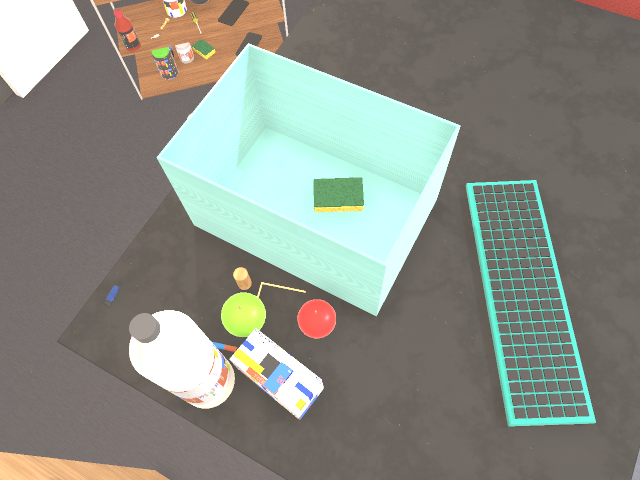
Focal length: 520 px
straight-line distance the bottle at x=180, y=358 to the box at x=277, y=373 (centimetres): 20.2
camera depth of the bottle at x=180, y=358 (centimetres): 61.8
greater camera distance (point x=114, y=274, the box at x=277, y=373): point x=114, y=274
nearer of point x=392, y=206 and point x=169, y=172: point x=169, y=172
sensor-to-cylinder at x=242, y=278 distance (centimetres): 87.8
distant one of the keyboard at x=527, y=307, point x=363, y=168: point x=363, y=168
